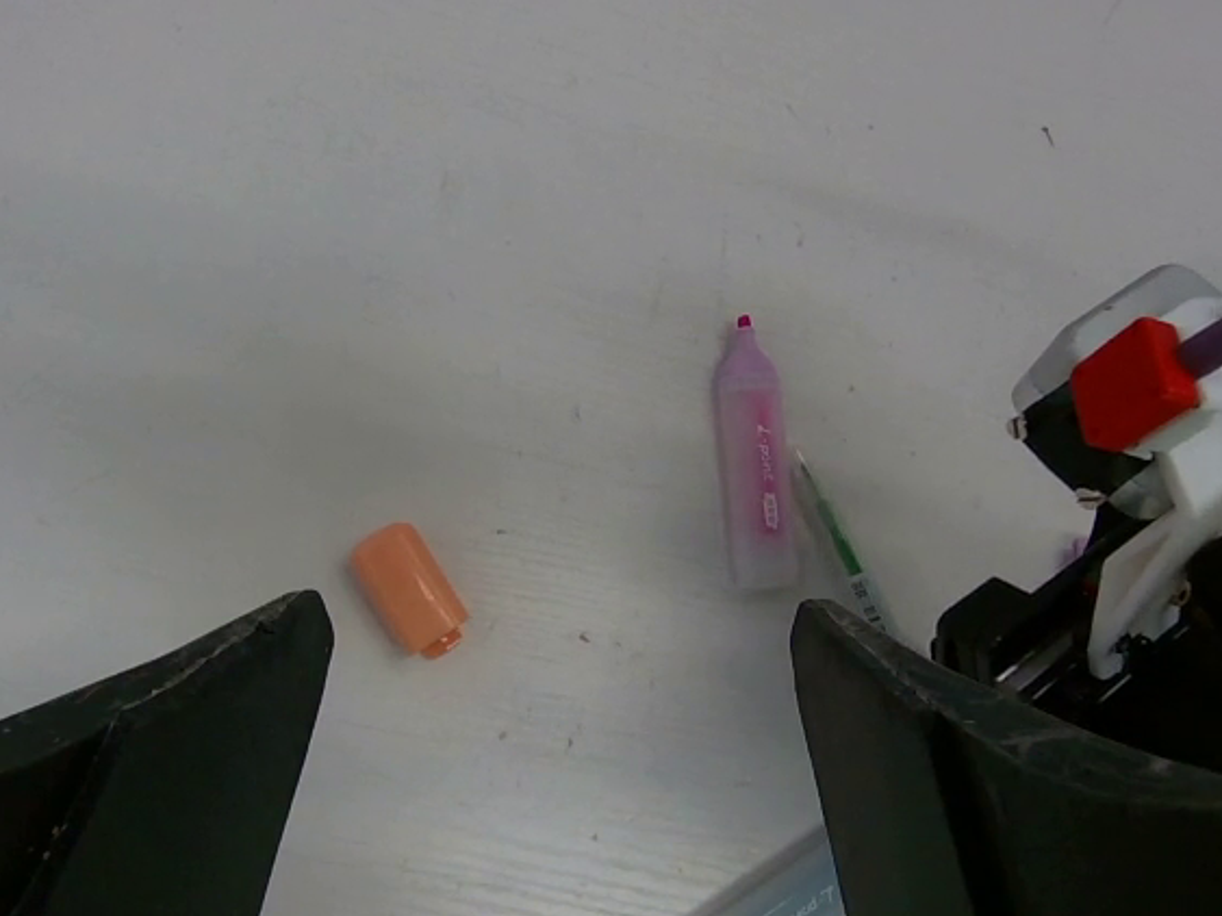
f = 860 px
Operator: how long the pink highlighter is?
Robot: Roughly 0.102 m at its longest.
Operator: What's the actual width across the pink highlighter?
Robot: Just about 0.024 m.
Operator: Do you know how wide the orange cap is?
Robot: Roughly 0.023 m.
Operator: Checking: how far is the orange cap from my camera right now?
Robot: Estimated at 0.273 m.
Operator: Tell me the actual length of the orange cap.
Robot: Approximately 0.046 m.
